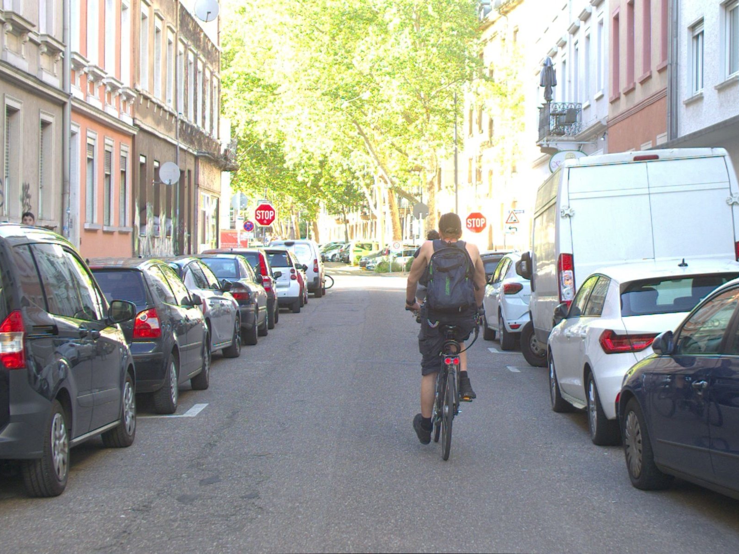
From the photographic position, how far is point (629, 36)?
38.5m

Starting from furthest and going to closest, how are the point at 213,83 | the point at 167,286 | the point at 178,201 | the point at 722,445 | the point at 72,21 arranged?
1. the point at 213,83
2. the point at 178,201
3. the point at 72,21
4. the point at 167,286
5. the point at 722,445

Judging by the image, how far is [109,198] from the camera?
34596 millimetres

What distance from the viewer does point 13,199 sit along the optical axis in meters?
25.7

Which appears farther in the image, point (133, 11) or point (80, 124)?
point (133, 11)

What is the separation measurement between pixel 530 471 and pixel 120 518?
322 cm

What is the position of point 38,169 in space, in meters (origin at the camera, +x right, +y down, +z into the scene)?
(-5.73, -1.85, 27.43)

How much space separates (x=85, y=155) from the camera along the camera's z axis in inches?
1227

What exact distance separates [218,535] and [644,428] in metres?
3.25

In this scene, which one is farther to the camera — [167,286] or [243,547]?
[167,286]

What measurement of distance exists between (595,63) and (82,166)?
62.5 ft

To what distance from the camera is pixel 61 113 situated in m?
29.3

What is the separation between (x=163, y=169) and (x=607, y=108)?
39.5 feet

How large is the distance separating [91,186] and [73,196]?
6.27 ft

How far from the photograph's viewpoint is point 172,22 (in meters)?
43.7

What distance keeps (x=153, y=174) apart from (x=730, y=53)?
58.8 ft

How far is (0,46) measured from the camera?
2444 centimetres

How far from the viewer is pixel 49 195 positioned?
28451mm

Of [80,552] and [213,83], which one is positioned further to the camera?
[213,83]

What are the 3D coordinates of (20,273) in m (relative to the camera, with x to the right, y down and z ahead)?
(-2.08, -0.02, 9.47)

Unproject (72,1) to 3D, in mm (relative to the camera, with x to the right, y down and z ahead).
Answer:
(-5679, -5251, 30378)

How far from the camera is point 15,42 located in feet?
84.5

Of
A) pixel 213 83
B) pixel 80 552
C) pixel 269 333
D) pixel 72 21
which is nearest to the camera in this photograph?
pixel 80 552
